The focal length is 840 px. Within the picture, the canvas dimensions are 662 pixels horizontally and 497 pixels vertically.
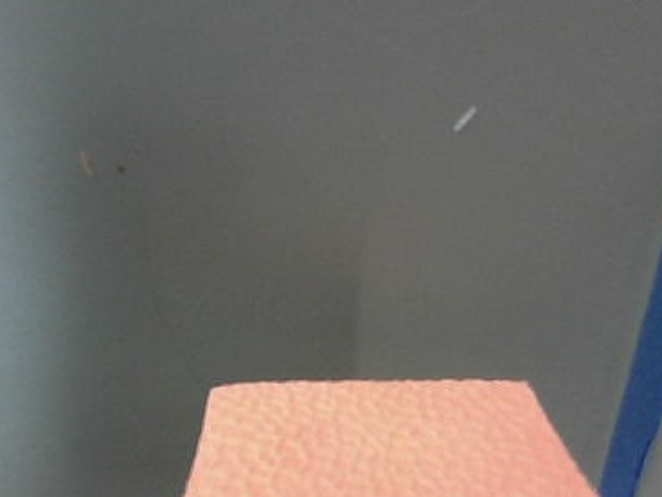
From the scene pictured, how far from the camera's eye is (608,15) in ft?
0.545

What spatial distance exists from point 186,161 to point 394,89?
45mm

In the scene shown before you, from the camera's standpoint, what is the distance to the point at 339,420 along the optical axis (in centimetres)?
13.5

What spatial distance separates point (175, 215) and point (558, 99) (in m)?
0.082

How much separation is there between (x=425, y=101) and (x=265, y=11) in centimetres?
3.6

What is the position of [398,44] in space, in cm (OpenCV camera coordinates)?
(1.3, -4.0, 16.9)

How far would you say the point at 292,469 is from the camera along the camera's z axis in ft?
0.395

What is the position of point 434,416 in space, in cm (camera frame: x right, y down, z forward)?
(1.7, 2.8, 13.6)

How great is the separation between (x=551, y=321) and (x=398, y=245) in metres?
0.037

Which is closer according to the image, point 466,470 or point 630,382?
point 466,470

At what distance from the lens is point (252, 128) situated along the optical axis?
0.175 m

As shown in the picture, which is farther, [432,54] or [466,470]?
[432,54]

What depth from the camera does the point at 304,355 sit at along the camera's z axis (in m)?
0.185

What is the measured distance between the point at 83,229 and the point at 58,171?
0.043 feet

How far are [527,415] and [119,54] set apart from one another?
0.348 ft

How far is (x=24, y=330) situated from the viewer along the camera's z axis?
0.187 m

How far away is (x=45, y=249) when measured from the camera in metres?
0.183

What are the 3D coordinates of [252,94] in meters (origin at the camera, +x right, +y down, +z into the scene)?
(-0.016, -0.031, 0.173)

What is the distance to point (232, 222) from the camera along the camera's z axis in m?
0.179

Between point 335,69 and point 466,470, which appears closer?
point 466,470

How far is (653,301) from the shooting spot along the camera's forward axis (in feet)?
0.587
